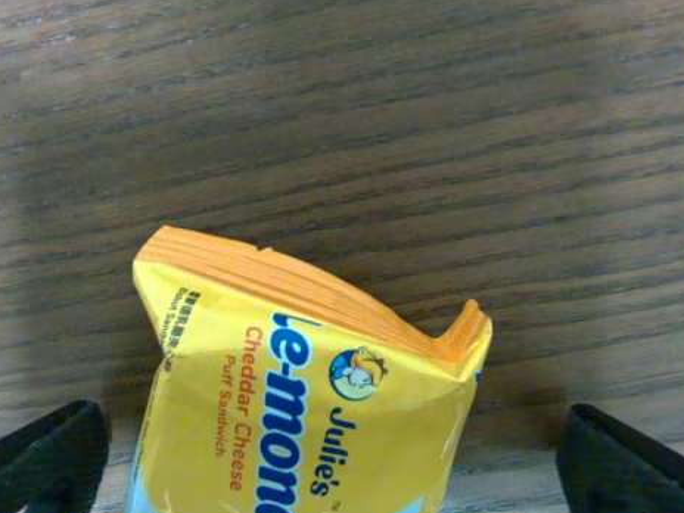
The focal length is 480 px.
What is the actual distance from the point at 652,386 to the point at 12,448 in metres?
0.118

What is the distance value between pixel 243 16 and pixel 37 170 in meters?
0.051

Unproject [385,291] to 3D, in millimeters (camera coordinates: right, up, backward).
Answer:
(9, -7, -97)

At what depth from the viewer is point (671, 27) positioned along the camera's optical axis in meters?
0.094

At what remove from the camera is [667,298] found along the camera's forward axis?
0.098 m

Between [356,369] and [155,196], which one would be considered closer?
[356,369]

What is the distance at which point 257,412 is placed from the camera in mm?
72

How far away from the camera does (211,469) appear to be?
0.072 meters

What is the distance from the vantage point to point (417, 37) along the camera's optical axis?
93mm

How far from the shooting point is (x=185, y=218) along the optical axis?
9.5 cm

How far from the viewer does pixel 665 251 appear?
98mm

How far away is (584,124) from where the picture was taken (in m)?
0.095

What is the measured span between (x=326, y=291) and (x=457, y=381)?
0.086 ft

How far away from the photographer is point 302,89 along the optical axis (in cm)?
9.3

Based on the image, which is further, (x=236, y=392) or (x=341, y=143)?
(x=341, y=143)

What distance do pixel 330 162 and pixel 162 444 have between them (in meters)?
0.058

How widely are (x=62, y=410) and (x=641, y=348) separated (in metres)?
0.113

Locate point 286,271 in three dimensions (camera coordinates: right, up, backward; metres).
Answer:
(-0.010, -0.003, -0.084)

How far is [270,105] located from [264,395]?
5.5 cm

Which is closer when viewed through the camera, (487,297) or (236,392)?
(236,392)

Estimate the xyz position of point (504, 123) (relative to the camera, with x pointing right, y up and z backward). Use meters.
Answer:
(0.032, 0.026, -0.095)
